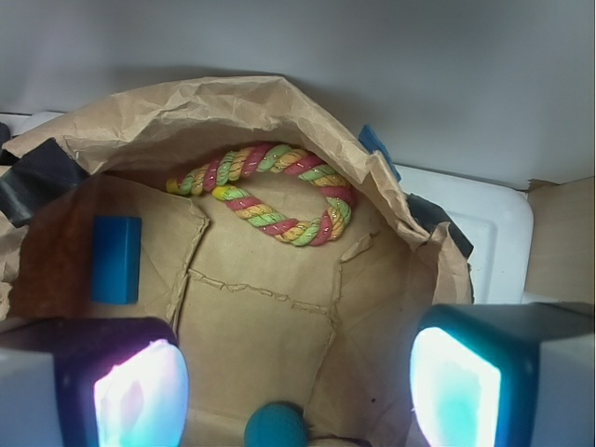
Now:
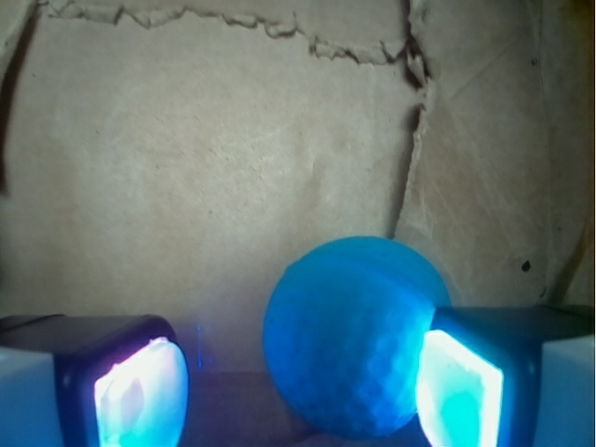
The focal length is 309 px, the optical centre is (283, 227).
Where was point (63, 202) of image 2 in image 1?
[198, 352]
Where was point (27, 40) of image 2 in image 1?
[186, 289]
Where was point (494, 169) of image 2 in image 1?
[364, 359]
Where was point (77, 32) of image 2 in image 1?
[206, 289]
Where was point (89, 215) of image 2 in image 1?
[207, 358]
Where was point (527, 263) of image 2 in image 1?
[374, 399]
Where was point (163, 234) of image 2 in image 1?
[230, 368]
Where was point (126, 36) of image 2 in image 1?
[223, 294]
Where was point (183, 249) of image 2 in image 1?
[237, 374]
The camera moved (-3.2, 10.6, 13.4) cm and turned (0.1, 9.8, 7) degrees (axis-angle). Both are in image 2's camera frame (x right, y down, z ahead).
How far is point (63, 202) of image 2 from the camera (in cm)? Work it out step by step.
Match in image 1: (198, 352)
Lens distortion: too large to triangulate
Estimated depth ≈ 7.3 cm
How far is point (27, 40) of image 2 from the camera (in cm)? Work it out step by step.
Match in image 1: (186, 289)
Lens distortion: too large to triangulate
Estimated depth ≈ 7.3 cm
